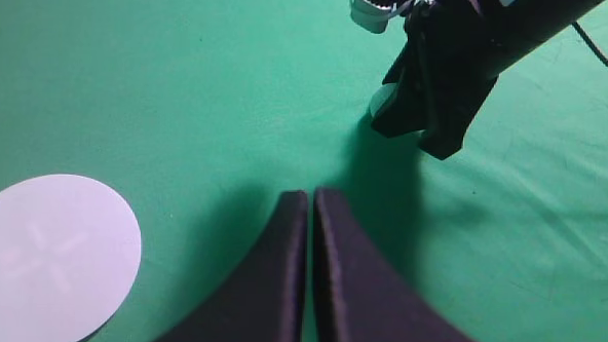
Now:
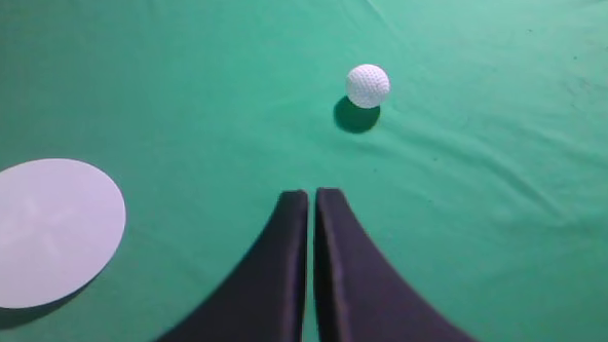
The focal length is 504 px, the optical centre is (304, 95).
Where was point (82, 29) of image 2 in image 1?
[87, 10]
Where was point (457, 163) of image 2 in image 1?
[497, 199]
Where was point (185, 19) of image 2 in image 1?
[202, 4]
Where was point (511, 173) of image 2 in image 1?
[554, 213]
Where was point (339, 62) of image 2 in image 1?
[372, 68]
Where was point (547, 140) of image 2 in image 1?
[593, 176]
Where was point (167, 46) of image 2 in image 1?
[183, 38]
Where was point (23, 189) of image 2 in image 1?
[27, 210]
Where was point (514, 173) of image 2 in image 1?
[556, 213]
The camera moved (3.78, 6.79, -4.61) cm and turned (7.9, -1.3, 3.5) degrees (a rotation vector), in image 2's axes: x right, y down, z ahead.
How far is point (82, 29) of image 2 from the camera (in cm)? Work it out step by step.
Same point in image 1: (87, 10)
Lens distortion: small
Without the rotation = (87, 10) rotated by (-7.9, 1.3, -3.5) degrees = (100, 93)
Parallax in y = 93 - 29 = 64 px
Pixels from centre = 93 - 95 = -2 px
Depth = (focal length * move down - pixels from centre * move ahead) / parallax = (504 * 6.79 - (-2) * (-4.61)) / 64 = (3422.16 - 9.22) / 64 = 3412.94 / 64 = 53.3 cm
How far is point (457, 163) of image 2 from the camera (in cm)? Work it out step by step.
Same point in image 1: (497, 199)
Lens distortion: small
Without the rotation = (497, 199) rotated by (-7.9, 1.3, -3.5) degrees = (526, 262)
Parallax in y = 262 - 163 = 99 px
Pixels from centre = 262 - 95 = 167 px
Depth = (focal length * move down - pixels from centre * move ahead) / parallax = (504 * 6.79 - 167 * (-4.61)) / 99 = (3422.16 - (-769.87)) / 99 = 4192.03 / 99 = 42.3 cm
